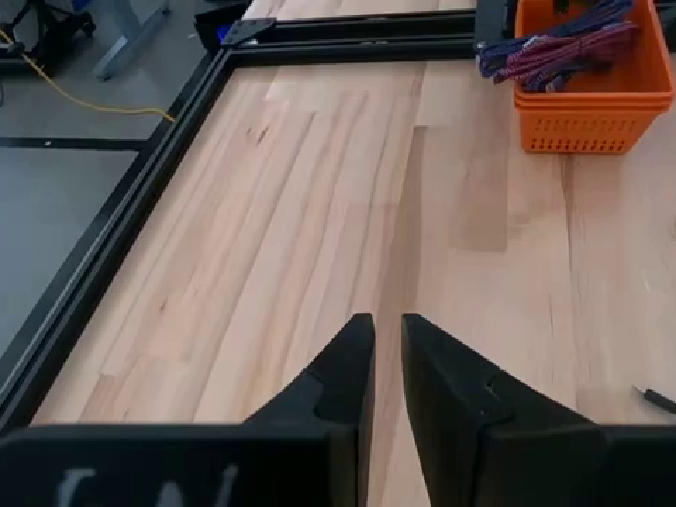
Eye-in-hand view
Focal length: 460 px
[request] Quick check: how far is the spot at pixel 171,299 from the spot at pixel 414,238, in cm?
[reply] Approximately 21.5 cm.
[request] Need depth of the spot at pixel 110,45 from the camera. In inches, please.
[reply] Approximately 110.2 in.
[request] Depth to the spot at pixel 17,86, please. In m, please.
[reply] Approximately 2.699 m.
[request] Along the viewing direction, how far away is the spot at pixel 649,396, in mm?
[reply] Approximately 276 mm.
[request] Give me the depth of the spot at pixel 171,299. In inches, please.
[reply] Approximately 15.6 in.
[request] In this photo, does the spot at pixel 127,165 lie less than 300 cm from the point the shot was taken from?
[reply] Yes.
